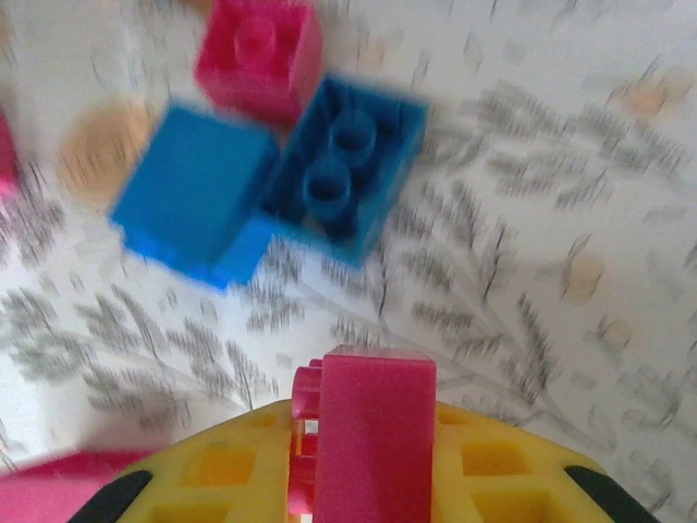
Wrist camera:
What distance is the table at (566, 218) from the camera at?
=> 12.8 centimeters
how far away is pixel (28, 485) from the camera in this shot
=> 9.7 centimeters
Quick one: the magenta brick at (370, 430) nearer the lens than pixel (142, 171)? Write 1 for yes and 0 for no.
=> 1
